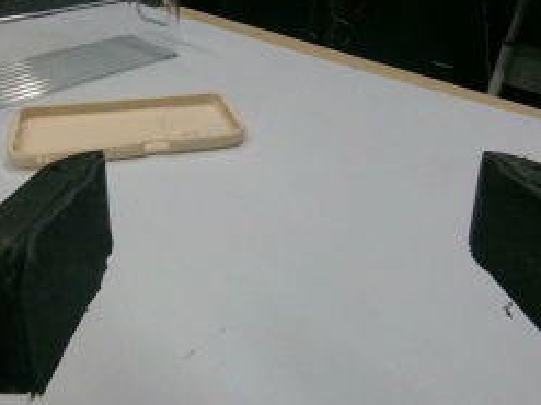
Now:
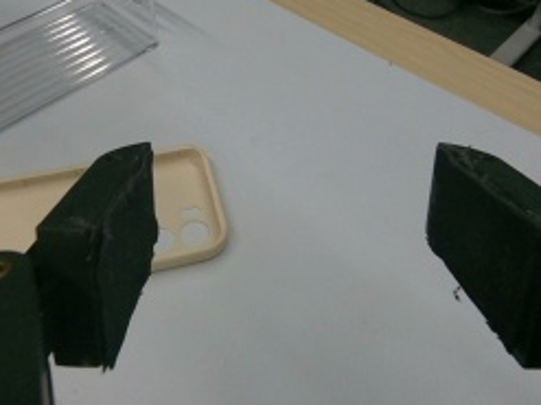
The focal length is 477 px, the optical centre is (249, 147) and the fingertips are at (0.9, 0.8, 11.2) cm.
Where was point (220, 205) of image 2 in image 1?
[237, 117]
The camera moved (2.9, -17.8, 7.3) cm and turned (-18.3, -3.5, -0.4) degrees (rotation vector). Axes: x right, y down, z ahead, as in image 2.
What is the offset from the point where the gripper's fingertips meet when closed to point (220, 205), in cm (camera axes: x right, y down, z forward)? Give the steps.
In image 1: (237, 117)
Lens distortion: small
Without the rotation = (237, 117) rotated by (18.3, 3.5, 0.4) degrees = (267, -45)
Shift in y = -45 - 205 = -250 px
Pixels from centre = -45 - 147 = -192 px
Depth = (focal length * move down - pixels from centre * move ahead) / shift = (477 * (-17.8) - (-192) * 7.3) / (-250) = (-8490.6 - (-1401.6)) / (-250) = -7089 / (-250) = 28.4 cm
Right of the camera = (x - centre x) * depth / focal length = (220 - 249) * 28.4 / 477 = -1.7 cm
Down from the camera = (y - centre y) * depth / focal length = (205 - 147) * 28.4 / 477 = 3.5 cm
Offset = (right, down, depth) - fingertips = (-1.7, 3.5, 28.4) - (0.9, 0.8, 11.2) = (-2.6, 2.7, 17.2) cm
Would the fingertips close on that exact spot? no
